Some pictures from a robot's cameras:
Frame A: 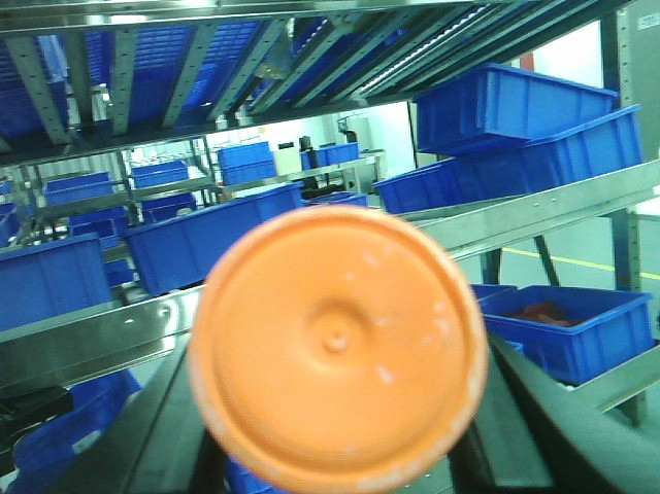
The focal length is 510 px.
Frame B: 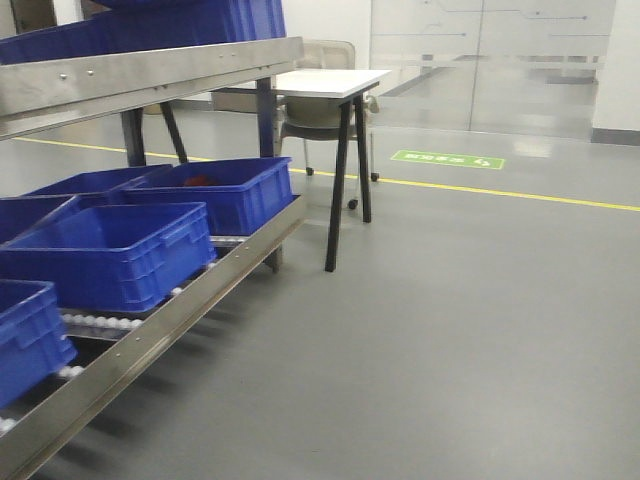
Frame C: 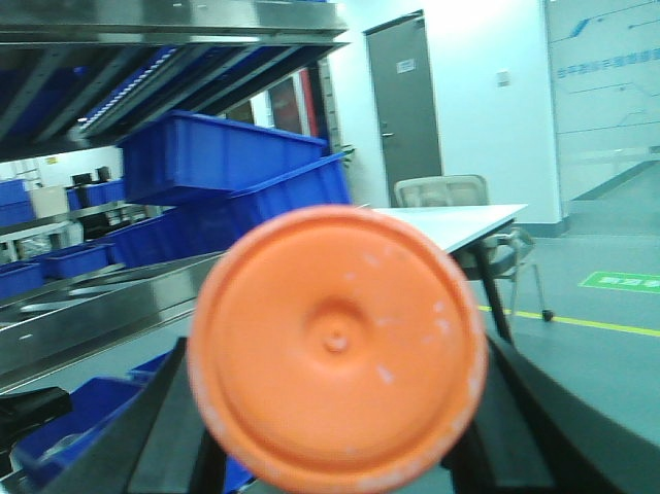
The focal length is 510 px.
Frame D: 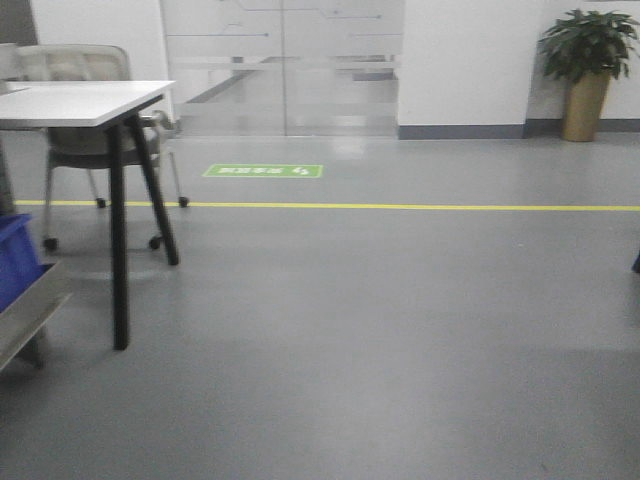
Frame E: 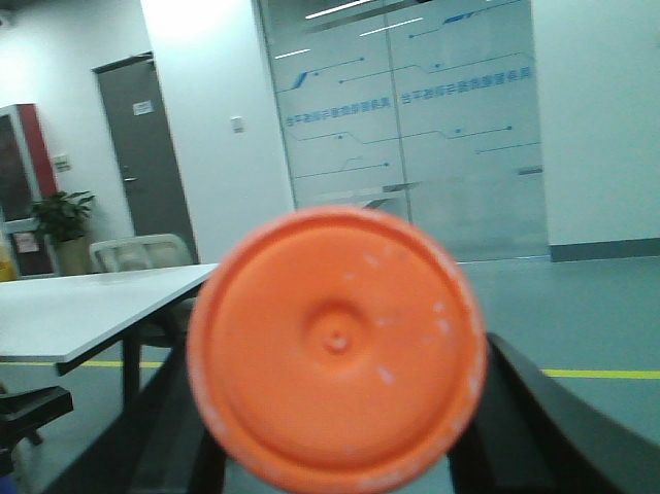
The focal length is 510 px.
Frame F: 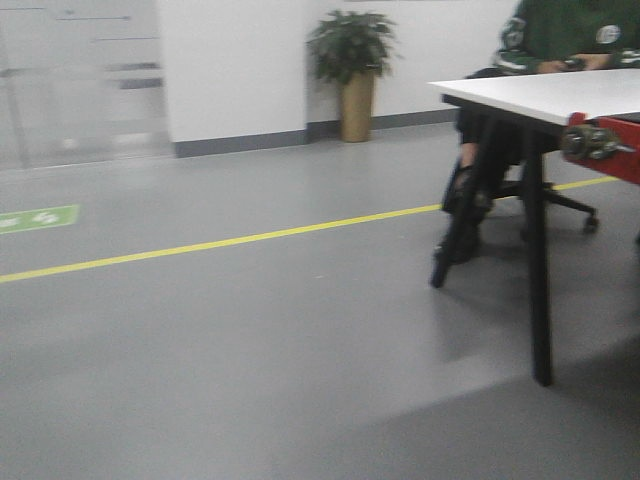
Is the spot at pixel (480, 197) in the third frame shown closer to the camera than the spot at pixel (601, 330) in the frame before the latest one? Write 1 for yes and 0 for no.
0
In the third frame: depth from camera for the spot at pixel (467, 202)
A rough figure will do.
Approximately 2791 millimeters
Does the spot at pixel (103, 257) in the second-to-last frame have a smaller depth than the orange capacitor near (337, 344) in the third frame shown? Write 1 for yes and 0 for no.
0
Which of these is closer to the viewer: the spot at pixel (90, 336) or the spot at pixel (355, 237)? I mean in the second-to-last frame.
The spot at pixel (355, 237)
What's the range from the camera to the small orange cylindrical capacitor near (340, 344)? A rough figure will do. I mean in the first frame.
Approximately 80 millimeters
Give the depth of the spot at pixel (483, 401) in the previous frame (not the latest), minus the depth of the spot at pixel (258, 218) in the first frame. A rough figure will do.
-1185 millimeters
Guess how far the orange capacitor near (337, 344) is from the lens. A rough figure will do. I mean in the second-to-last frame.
Approximately 84 millimeters
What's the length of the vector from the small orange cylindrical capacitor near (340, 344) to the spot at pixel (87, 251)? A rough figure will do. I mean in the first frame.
Approximately 1045 millimeters
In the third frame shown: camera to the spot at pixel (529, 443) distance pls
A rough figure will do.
Approximately 82 millimeters
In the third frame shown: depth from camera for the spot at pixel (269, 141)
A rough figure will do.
Approximately 1211 millimeters
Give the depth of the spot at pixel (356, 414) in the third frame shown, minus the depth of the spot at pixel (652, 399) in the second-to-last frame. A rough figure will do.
-1473 millimeters
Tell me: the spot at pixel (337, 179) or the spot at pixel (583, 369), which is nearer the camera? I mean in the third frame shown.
The spot at pixel (337, 179)
